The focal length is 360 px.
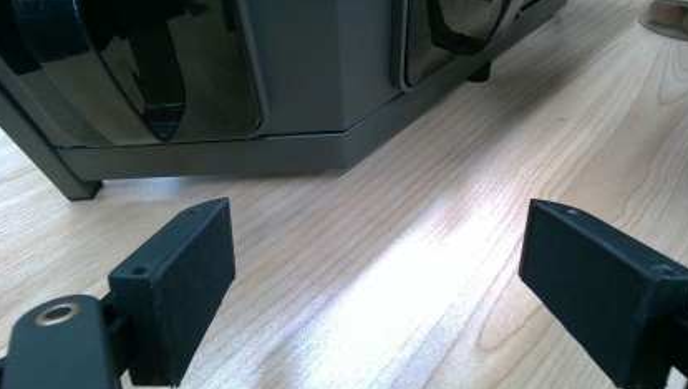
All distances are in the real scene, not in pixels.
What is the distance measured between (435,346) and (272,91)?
0.129 meters

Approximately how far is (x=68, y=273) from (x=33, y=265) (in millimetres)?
23

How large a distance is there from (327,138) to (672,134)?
211 millimetres

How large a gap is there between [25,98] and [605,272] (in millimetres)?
231

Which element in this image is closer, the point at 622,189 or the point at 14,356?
the point at 14,356

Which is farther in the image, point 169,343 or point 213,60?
point 213,60

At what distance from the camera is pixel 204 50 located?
5.85 inches

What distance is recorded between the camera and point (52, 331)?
54 millimetres

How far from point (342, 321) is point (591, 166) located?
0.165 metres

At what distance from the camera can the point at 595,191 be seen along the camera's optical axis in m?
0.185

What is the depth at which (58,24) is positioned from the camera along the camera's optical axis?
11.9cm

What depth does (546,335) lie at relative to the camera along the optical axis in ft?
0.427

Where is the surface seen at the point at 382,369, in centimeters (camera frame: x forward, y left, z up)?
(12.4, -1.3, -6.1)

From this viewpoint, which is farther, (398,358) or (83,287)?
(83,287)

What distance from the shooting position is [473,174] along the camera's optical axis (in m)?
0.198

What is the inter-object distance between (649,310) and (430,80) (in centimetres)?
18.9

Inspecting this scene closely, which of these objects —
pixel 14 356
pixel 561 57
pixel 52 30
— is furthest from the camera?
pixel 561 57

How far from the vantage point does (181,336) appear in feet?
0.229

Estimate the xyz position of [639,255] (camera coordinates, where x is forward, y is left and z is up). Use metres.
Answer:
(0.067, -0.056, -0.012)

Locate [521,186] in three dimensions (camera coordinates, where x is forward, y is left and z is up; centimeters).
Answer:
(19.0, -9.4, 0.4)

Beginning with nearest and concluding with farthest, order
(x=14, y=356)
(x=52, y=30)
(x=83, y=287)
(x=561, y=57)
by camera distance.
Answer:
1. (x=14, y=356)
2. (x=52, y=30)
3. (x=83, y=287)
4. (x=561, y=57)

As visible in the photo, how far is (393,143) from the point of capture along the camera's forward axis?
226 mm

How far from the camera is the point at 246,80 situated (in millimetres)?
159
